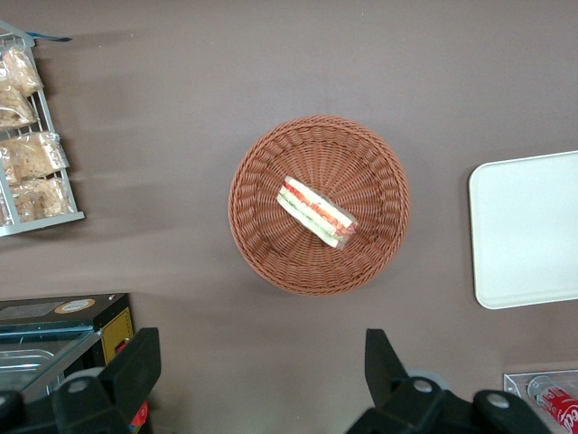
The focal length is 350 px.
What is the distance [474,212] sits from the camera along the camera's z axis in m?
0.614

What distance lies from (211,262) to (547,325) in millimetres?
634

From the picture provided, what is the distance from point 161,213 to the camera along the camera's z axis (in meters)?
0.632

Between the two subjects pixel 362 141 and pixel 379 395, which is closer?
pixel 379 395

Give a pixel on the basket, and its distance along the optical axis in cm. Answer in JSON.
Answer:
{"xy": [263, 262], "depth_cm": 59.9}

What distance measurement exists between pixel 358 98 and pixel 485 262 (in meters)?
0.372

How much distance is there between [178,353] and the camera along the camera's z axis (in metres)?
0.674

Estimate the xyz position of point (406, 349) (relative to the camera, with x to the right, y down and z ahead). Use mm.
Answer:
(219, 242, 661)

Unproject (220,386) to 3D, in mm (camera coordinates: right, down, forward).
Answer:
(-138, 322, 682)

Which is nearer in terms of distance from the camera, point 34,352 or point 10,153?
point 34,352

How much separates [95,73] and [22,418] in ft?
2.106

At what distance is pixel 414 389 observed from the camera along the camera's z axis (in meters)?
0.102

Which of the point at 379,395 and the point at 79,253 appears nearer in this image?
the point at 379,395

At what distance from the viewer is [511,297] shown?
63.9 centimetres

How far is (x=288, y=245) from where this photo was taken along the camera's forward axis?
62.4cm

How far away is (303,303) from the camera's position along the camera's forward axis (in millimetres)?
652

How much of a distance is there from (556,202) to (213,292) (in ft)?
2.081

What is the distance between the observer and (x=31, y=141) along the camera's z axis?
577 mm
